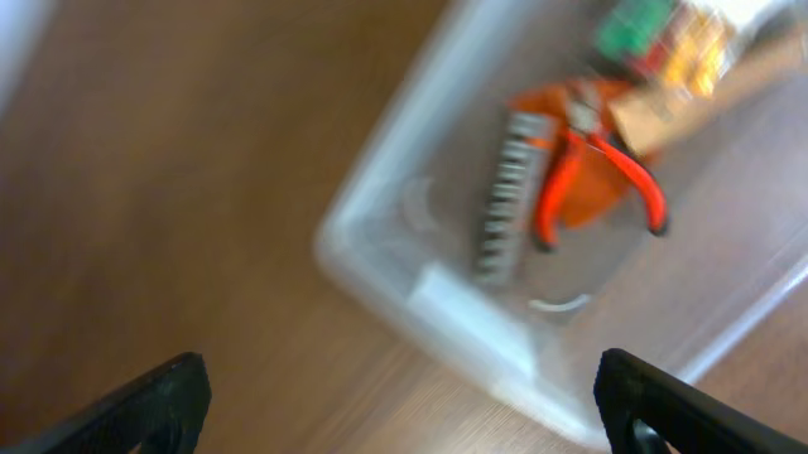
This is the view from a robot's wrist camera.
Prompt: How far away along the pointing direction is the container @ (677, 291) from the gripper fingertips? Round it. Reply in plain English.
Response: Projected onto the approach axis, the distance from the fingertips to the container @ (677, 291) comes to 0.16 m.

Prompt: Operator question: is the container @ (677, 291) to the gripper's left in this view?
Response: No

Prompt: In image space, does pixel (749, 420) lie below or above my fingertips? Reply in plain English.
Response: Pixel (749, 420) appears below the fingertips in the 2D image.

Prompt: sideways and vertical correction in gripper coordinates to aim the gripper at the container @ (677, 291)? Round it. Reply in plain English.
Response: The sideways and vertical offset from the gripper's axis to the container @ (677, 291) is 0.19 m right and 0.09 m down.

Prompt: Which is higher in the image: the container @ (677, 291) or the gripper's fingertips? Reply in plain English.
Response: In the image, the container @ (677, 291) appears higher than the gripper's fingertips.

